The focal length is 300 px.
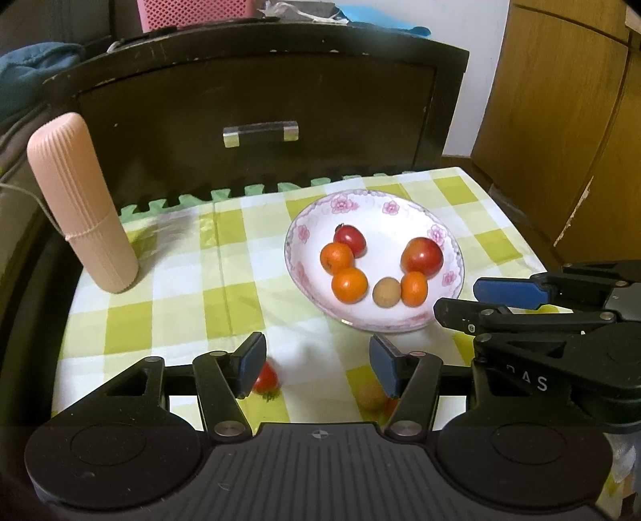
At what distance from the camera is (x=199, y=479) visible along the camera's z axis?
4.3 centimetres

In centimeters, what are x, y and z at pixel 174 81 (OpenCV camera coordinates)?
(-16.3, -21.3, 25.9)

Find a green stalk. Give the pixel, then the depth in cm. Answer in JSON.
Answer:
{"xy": [268, 394], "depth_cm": 23.0}

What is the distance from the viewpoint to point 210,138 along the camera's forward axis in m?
0.327

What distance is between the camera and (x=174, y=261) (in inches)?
12.16

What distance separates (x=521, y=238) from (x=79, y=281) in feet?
1.943

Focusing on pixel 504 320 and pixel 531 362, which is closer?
pixel 531 362

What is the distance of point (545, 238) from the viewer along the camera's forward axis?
661 mm

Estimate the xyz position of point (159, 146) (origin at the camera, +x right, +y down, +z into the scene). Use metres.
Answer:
(-0.201, -0.156, 0.312)

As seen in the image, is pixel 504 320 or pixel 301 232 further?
pixel 301 232

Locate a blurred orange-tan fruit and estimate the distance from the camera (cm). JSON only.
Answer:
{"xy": [373, 395], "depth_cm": 21.9}

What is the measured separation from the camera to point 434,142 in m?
0.399

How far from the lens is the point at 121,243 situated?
252 mm

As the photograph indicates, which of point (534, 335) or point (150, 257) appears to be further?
point (150, 257)

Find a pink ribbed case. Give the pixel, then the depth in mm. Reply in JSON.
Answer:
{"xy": [82, 204], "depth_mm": 186}

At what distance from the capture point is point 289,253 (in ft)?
0.933

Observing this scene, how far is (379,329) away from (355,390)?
5.6 centimetres

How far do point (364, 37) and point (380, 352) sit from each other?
336 millimetres

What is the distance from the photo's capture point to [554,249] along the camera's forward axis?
2.072 ft

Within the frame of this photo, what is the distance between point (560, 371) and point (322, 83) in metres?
0.357
